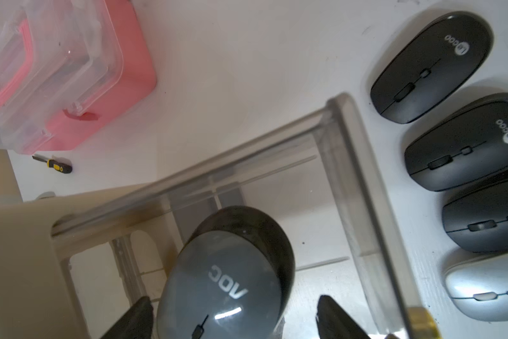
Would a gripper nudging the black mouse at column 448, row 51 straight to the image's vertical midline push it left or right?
Left

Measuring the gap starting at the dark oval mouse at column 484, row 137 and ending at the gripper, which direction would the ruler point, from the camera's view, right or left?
Left

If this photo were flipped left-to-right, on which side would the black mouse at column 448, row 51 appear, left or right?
Left

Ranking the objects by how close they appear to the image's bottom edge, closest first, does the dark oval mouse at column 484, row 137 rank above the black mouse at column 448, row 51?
Yes

